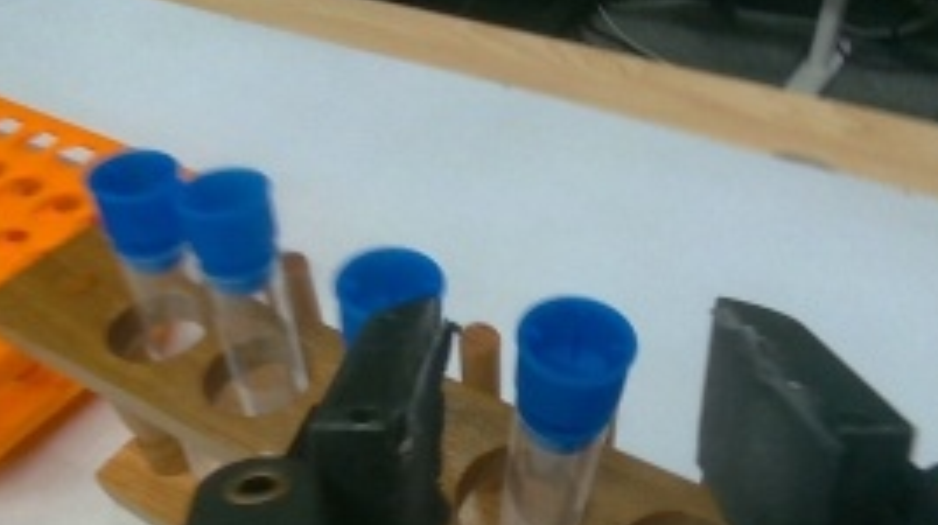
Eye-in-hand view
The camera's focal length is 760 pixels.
In a list sorted by increasing x-coordinate, would an object exactly at the image centre come before or after the blue-capped tube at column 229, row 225?
Answer: after
If the blue cap at column 575, row 337 is to end up where the blue-capped tube is now, must it go left or right in the camera view?
Answer: left
With y growing downward, would a filter keeping objects whose y is greater than the y of the blue cap at column 575, row 337 keep the blue-capped tube?
Answer: no
